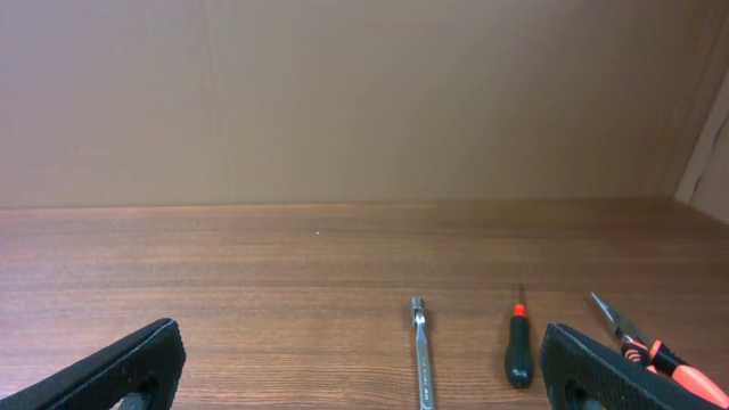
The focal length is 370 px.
1. Getting the screwdriver at pixel column 517, row 360 to the orange pliers at pixel column 658, row 359 means moving it which way on screen, right or left?
Right.
2. To reach the wrench at pixel column 418, row 305, which way would the orange pliers at pixel column 658, row 359 need to slide across the image, right or left?
Left.
